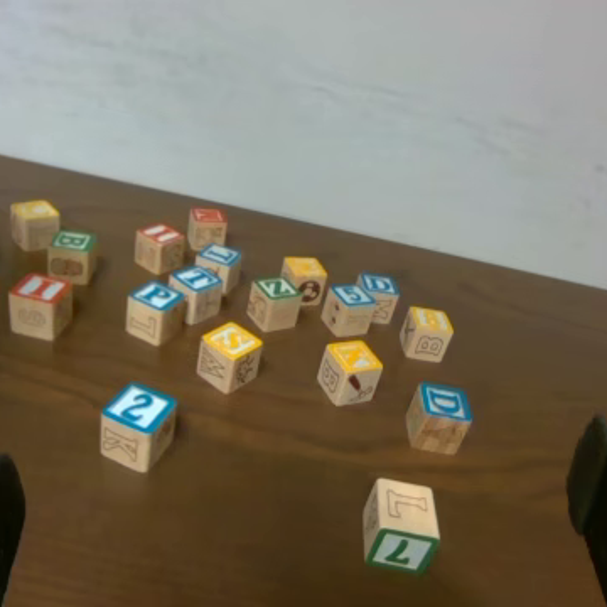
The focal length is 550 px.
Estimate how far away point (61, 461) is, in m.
0.287
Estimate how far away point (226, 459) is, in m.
0.311
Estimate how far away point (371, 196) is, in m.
0.599
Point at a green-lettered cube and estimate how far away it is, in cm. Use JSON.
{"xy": [402, 537], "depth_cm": 26.0}
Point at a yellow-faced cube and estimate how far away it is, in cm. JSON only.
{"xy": [230, 354], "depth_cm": 34.3}
